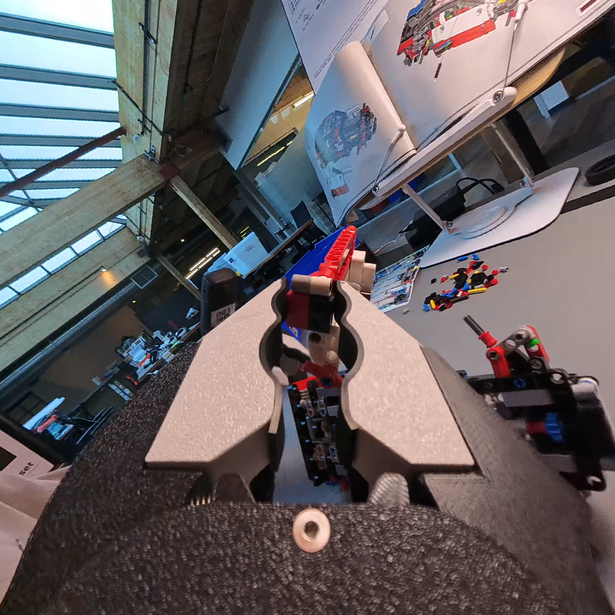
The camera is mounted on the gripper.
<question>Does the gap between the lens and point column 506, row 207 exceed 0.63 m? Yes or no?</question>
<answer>No.</answer>
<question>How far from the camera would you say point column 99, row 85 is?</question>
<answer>4.72 m.</answer>
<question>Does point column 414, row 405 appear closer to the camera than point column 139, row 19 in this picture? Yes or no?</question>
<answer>Yes.</answer>
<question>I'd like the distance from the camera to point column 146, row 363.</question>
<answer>3.47 m.</answer>
